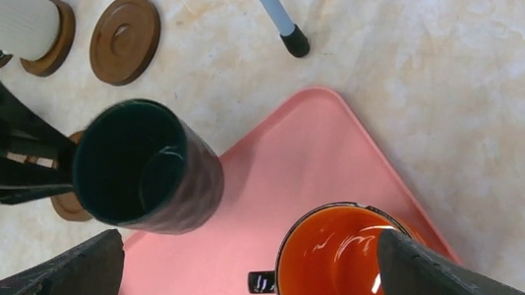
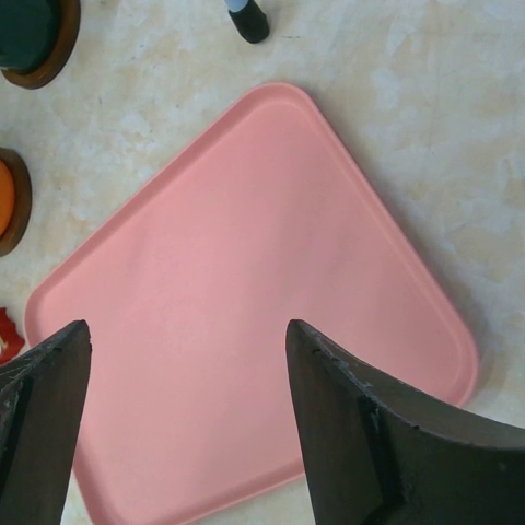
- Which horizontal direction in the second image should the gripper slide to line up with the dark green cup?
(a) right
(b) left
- (b)
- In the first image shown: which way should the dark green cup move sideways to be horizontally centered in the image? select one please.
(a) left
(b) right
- (b)
